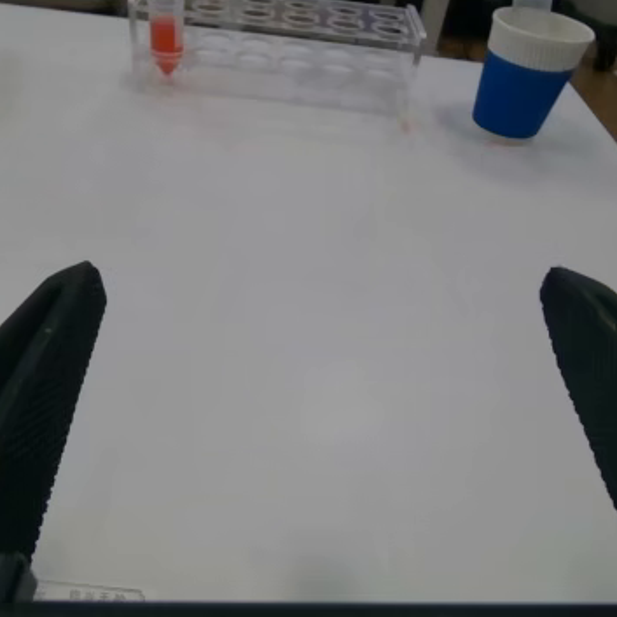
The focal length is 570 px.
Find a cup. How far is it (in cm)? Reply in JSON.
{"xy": [539, 41], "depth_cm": 42.0}
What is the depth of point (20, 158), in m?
0.41
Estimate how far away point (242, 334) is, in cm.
30.4
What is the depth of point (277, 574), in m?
0.22
